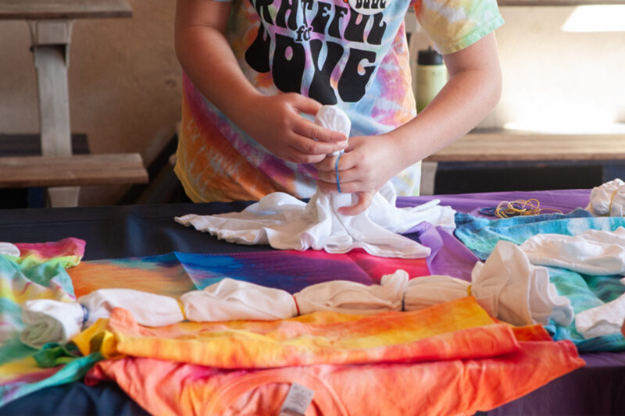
1. For this image, determine the depth of the tie-dyed fabric at (x=238, y=268). In meters, please.
about 1.35 m
2. Could you figure out which of the point at (x=519, y=319) and the wooden table leg at (x=55, y=96) is farther away?
the wooden table leg at (x=55, y=96)
3. Please report the distance between the lens and the point at (x=269, y=318). In meters, please.
about 1.19 m
4. Compute the depth of the point at (x=533, y=273) in camera coordinates. In meters, please.
about 1.18 m
5. How far does the camera sit from the point at (x=546, y=249) in meters?
about 1.35 m
